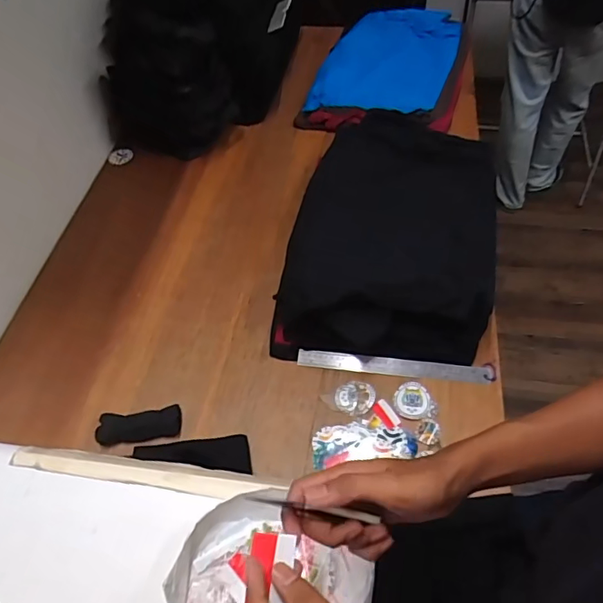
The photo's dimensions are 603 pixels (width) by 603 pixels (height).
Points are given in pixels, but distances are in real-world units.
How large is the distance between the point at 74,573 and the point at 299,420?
361 mm

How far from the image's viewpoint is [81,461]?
0.599 metres

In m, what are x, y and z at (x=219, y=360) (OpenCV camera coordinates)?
(-0.143, 0.104, 0.858)

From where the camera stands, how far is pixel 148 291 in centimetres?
96.9

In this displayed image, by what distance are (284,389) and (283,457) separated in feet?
0.370

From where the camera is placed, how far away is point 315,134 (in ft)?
3.906

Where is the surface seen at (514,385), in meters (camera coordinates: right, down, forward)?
(0.743, 0.294, 1.636)

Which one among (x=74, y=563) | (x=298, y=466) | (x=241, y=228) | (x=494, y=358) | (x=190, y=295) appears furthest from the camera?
(x=241, y=228)

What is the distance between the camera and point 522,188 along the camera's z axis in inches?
80.31

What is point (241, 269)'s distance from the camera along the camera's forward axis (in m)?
0.991

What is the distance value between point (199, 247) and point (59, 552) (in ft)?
2.066

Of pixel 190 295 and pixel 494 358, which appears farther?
pixel 190 295

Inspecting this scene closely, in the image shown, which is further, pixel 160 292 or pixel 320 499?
pixel 160 292

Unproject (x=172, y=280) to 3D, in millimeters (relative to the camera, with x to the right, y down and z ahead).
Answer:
(-253, -41, 975)

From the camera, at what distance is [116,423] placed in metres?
0.784

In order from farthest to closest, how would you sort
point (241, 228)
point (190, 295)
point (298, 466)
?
point (241, 228), point (190, 295), point (298, 466)

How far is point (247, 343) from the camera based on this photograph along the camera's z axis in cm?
86.7

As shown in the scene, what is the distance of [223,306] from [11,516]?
1.542 feet

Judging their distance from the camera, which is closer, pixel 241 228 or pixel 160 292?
pixel 160 292

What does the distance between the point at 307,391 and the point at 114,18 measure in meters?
0.973

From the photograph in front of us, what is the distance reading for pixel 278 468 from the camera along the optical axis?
0.741 meters

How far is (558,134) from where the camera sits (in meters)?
1.956

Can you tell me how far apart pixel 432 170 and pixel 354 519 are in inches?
32.23
